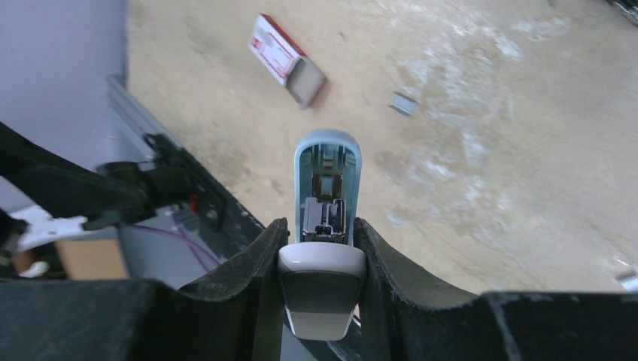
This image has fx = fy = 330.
Work out how far the small red-and-white box located at (296, 71) is from the camera's viewpoint. [cm] -> 33.7
I'm about to grab the small red-and-white box located at (296, 71). How wide is it? [cm] -> 4.2
